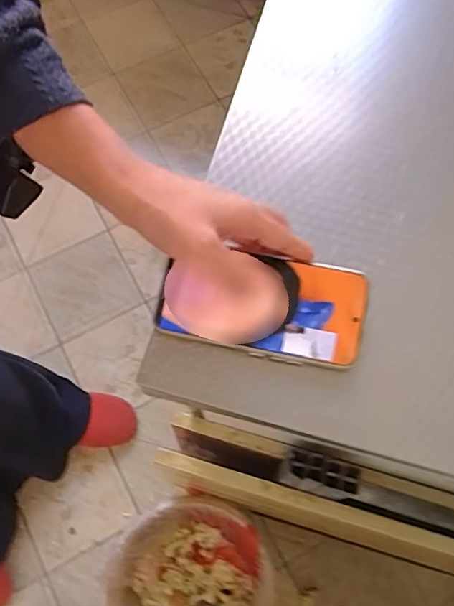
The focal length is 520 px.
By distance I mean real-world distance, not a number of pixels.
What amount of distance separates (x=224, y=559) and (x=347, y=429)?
668mm

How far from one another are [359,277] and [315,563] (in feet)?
2.751

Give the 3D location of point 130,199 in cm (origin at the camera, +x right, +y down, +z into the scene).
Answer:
(-5.7, -6.1, 31.6)

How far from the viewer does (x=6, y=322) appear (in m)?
1.178

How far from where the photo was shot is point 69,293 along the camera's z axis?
121.0cm

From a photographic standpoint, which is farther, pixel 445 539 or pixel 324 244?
pixel 445 539

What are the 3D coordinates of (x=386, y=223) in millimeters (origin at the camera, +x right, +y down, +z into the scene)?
(132, -65, 434)

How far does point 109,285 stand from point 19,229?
264mm

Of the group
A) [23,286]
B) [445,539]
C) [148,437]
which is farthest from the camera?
[23,286]

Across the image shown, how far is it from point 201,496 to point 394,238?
58.6 centimetres

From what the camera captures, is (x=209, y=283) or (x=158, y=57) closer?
(x=209, y=283)

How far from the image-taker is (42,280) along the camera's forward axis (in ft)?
4.016

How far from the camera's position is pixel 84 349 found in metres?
1.160

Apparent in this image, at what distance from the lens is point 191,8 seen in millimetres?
1465

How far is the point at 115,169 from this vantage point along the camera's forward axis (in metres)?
0.311

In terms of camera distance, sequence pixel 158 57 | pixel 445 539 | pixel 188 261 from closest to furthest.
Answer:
pixel 188 261
pixel 445 539
pixel 158 57

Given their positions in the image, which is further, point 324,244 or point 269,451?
point 269,451

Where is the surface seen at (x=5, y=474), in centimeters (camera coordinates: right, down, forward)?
(-40.7, 31.5, 96.2)

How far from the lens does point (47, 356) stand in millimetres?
1141

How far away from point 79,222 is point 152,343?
36.17 inches

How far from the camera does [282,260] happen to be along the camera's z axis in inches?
15.62

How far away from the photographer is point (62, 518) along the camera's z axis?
3.457ft

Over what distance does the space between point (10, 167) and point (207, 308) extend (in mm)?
162
